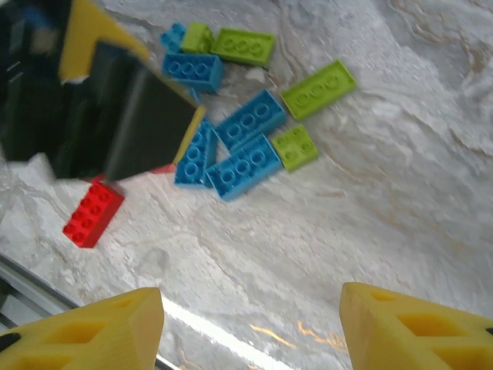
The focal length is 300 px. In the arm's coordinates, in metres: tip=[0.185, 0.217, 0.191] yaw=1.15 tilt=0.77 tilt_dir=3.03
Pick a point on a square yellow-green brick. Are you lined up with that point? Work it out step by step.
Square yellow-green brick: pixel (295, 146)
Going straight down, the gripper lands at: (309, 281)
Offset right in the image ≈ -0.001 m
Offset up in the image ≈ 0.116 m
Image right, in the arm's axes = (cos(yaw), sin(yaw)) = (cos(1.15), sin(1.15)) = (0.408, 0.913)
Image up, in the arm's axes = (-sin(yaw), cos(yaw)) = (-0.913, 0.408)
Move = offset right × image right + offset up × image up = -0.001 × (0.408, 0.913) + 0.116 × (-0.913, 0.408) = (-0.106, 0.046) m
New position = tip + move = (0.185, 0.217) + (-0.106, 0.046) = (0.079, 0.263) m
Length of the move = √((-0.106)² + 0.046²) = 0.116 m
Lined up (within 0.02 m)? 0.116 ≥ 0.02, so no
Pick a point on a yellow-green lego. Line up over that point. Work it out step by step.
Yellow-green lego: pixel (333, 81)
Going straight down, the gripper lands at: (309, 281)
Offset right in the image ≈ 0.037 m
Offset up in the image ≈ 0.179 m
Image right, in the arm's axes = (cos(yaw), sin(yaw)) = (cos(1.15), sin(1.15)) = (0.408, 0.913)
Image up, in the arm's axes = (-sin(yaw), cos(yaw)) = (-0.913, 0.408)
Move = offset right × image right + offset up × image up = 0.037 × (0.408, 0.913) + 0.179 × (-0.913, 0.408) = (-0.148, 0.107) m
New position = tip + move = (0.185, 0.217) + (-0.148, 0.107) = (0.037, 0.324) m
Length of the move = √((-0.148)² + 0.107²) = 0.183 m
Lined up before moving (within 0.02 m)? 0.183 ≥ 0.02, so no
